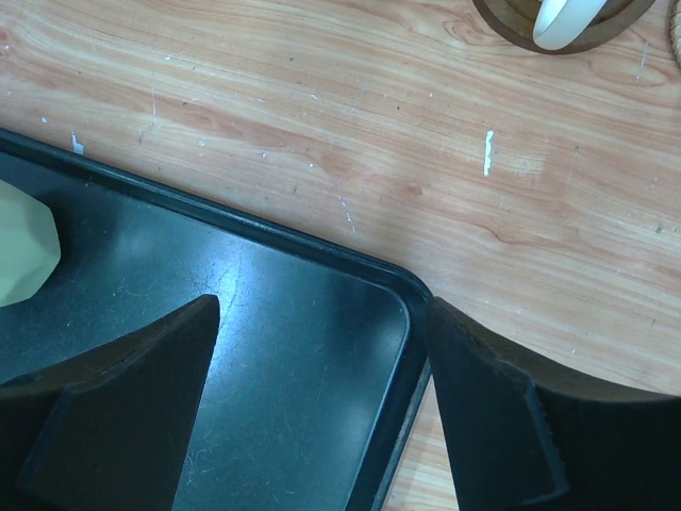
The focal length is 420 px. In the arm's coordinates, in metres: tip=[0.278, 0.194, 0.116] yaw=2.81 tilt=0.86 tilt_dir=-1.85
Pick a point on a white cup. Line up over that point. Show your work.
White cup: at (564, 20)
Spot straight below the gripper: (336, 284)
Offset right in the image ~ 0.101 m
Offset up in the image ~ 0.121 m
Image right, in the arm's axes = (cos(yaw), sin(yaw)) = (cos(2.81), sin(2.81)) = (-0.946, 0.326)
Image up, in the arm's axes = (-sin(yaw), cos(yaw)) = (-0.326, -0.946)
Move = offset right * image right + offset up * image up = 0.101 * (-0.946, 0.326) + 0.121 * (-0.326, -0.946) = (-0.135, -0.082) m
Target = tip + move = (0.278, 0.194) + (-0.135, -0.082) = (0.143, 0.112) m
Length of the move = sqrt((-0.135)**2 + (-0.082)**2) = 0.158 m
Lined up before moving (within 0.02 m)? 0.158 >= 0.02, so no
